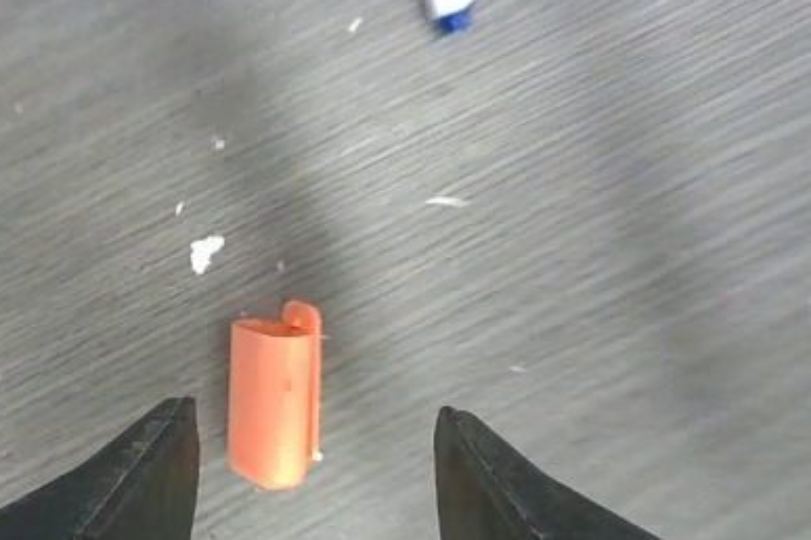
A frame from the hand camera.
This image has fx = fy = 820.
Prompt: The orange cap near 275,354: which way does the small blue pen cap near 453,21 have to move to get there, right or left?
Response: left

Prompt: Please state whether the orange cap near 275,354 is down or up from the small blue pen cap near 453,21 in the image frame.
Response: down

